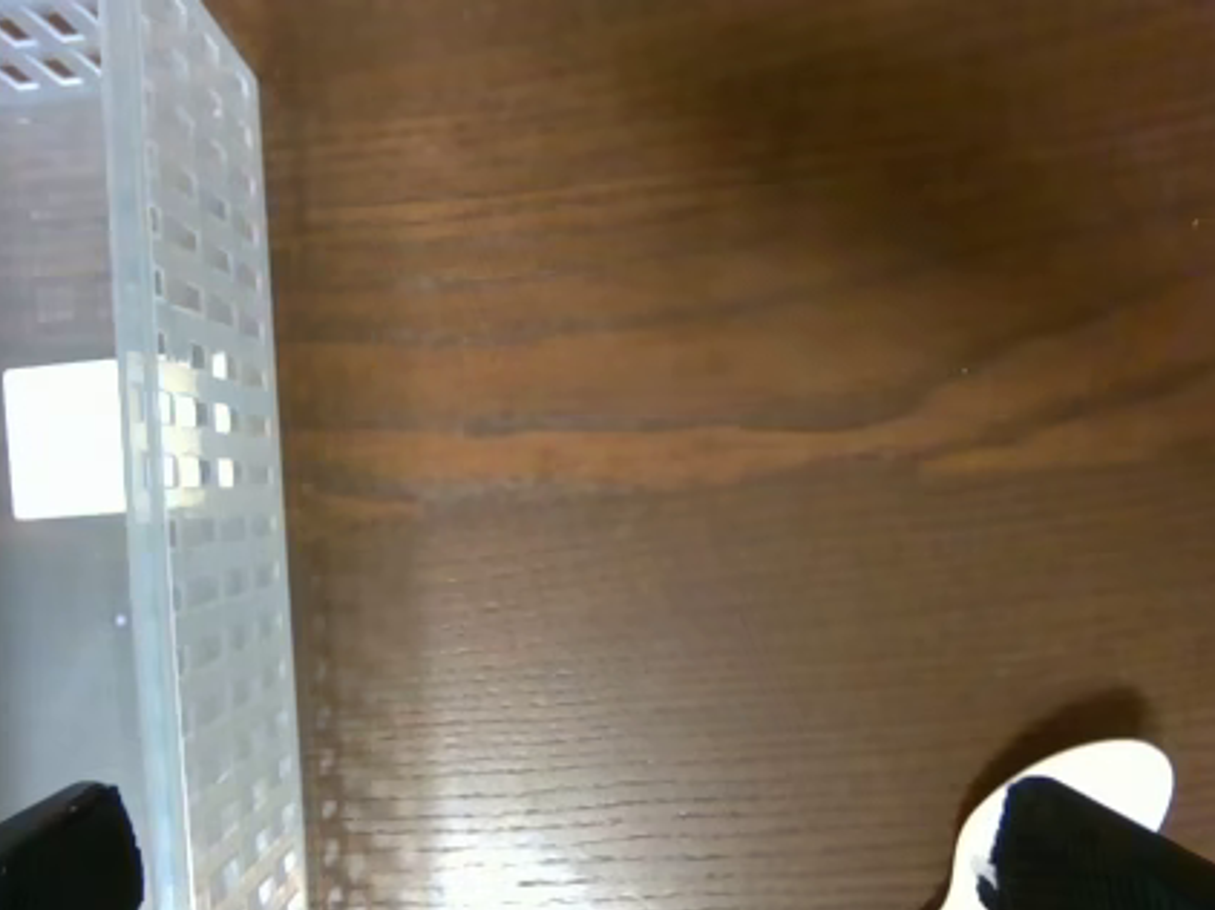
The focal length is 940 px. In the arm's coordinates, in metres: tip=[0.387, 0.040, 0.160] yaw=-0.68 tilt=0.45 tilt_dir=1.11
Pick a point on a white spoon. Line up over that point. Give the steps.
White spoon: at (1115, 773)
Spot straight below the gripper: (612, 643)
Offset right in the picture ≈ 0.130 m
Offset up in the picture ≈ -0.030 m
Picture right, in the arm's axes = (cos(yaw), sin(yaw)) = (cos(-0.68), sin(-0.68)) = (0.778, -0.629)
Picture up, in the arm's axes = (-sin(yaw), cos(yaw)) = (0.629, 0.778)
Move = offset right * picture right + offset up * picture up = 0.130 * (0.778, -0.629) + (-0.030) * (0.629, 0.778) = (0.082, -0.105) m
Target = tip + move = (0.387, 0.040) + (0.082, -0.105) = (0.469, -0.065) m
Distance to move = sqrt(0.082^2 + (-0.105)^2) = 0.133 m
Lined up to begin with (within 0.02 m)? 0.133 >= 0.02, so no
